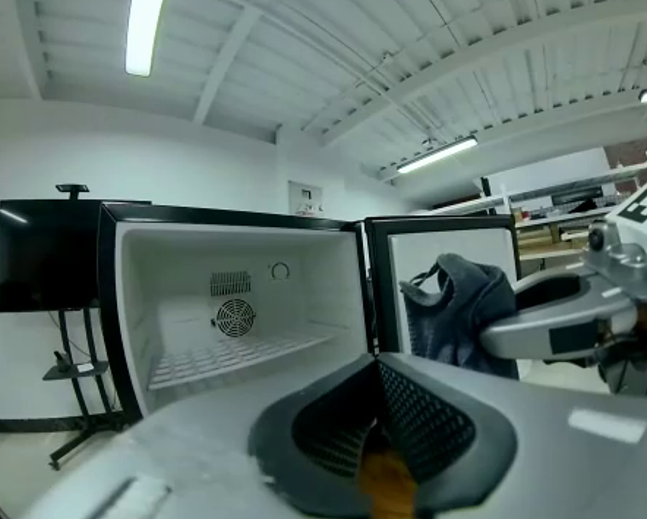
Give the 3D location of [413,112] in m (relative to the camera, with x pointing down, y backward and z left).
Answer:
(-1.742, -2.118, -0.996)

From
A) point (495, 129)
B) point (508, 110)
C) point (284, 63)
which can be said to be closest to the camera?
point (284, 63)

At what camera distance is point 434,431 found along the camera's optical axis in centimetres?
6.1

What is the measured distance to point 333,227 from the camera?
40.9 cm

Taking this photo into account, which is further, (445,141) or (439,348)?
(445,141)

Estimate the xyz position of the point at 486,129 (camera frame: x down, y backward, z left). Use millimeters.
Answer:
(-1852, -2264, -2241)

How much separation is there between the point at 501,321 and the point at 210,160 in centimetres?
264.0

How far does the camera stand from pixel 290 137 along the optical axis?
2.55 m

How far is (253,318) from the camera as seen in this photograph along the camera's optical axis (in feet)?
1.67

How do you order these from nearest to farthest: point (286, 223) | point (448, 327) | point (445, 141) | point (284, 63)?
point (448, 327) < point (286, 223) < point (284, 63) < point (445, 141)

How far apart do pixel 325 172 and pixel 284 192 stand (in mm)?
727

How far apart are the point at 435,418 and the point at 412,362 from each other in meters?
0.03

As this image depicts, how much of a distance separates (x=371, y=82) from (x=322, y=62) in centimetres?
47.7

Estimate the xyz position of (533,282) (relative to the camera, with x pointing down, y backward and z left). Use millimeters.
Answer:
(23, -134, -173)

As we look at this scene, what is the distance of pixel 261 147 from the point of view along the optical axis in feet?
8.17

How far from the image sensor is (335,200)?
2.90m

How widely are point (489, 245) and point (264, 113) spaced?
2.68 metres

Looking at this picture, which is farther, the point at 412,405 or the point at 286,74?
the point at 286,74

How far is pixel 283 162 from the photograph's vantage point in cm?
247.1

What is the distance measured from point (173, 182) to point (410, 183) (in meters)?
3.67

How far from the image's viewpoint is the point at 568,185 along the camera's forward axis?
1.52 m

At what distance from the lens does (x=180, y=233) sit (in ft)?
0.90

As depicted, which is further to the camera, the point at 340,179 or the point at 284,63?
the point at 340,179
